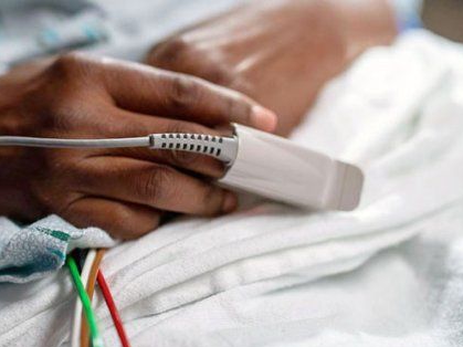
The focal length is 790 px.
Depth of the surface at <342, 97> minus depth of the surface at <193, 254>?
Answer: Roughly 0.084m.
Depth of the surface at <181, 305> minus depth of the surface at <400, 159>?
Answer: Roughly -0.054m.
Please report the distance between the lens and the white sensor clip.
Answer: 0.331m or so.
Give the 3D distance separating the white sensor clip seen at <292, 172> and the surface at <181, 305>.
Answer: It comes to 0.073m.
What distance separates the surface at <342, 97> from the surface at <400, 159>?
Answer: Close to 0.049m.
